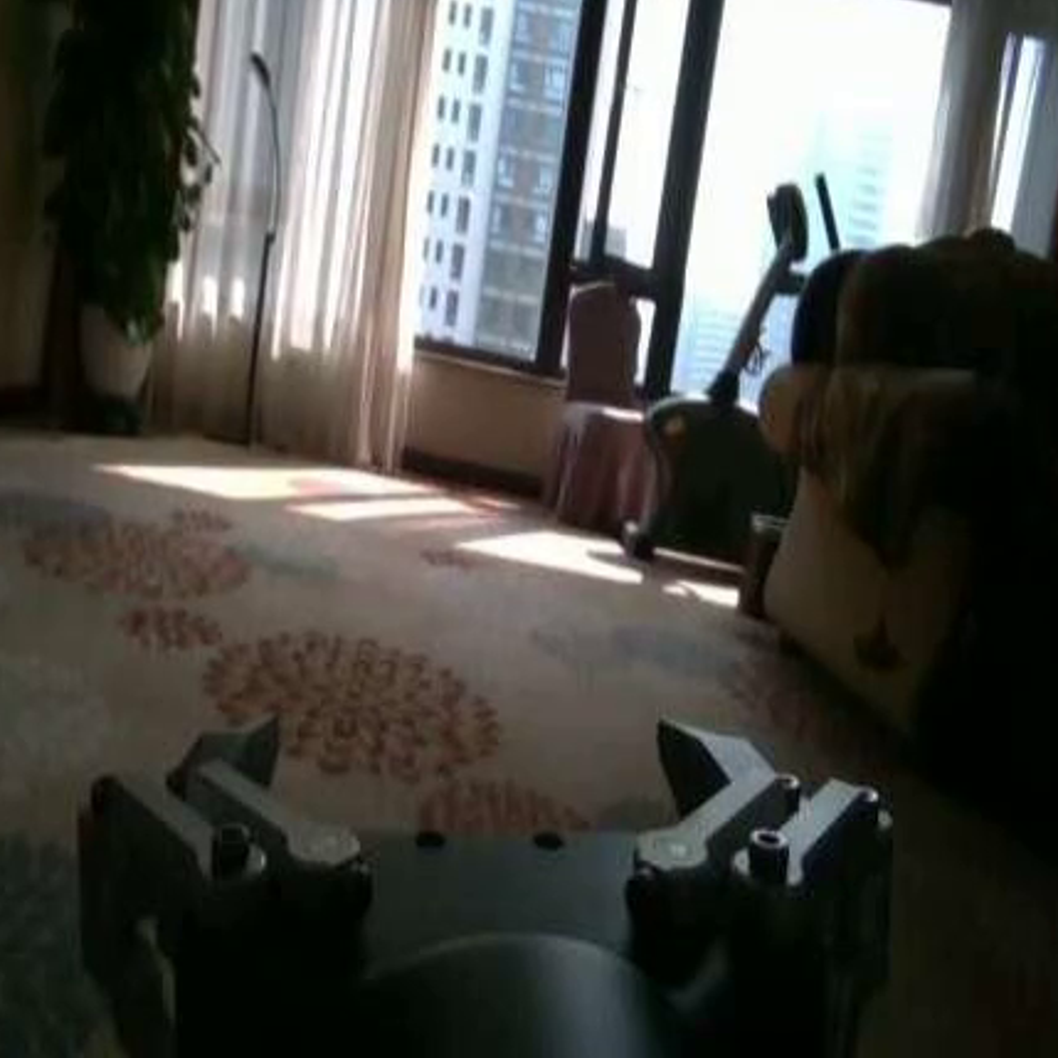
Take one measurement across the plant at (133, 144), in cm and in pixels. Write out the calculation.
True span: about 67.3 cm
Opposite edges: (45, 144), (208, 144)
Span in the image = 208 - 45 = 163 px
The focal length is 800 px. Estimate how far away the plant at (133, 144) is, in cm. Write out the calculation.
Depth = focal length * true span / span in the image = 800 * 67.3 / 163 = 330.3 cm
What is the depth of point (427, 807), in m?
1.254
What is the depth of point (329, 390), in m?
4.083
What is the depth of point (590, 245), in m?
4.249
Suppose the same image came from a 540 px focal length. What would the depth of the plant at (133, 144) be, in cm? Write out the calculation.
Depth = focal length * true span / span in the image = 540 * 67.3 / 163 = 223.0 cm
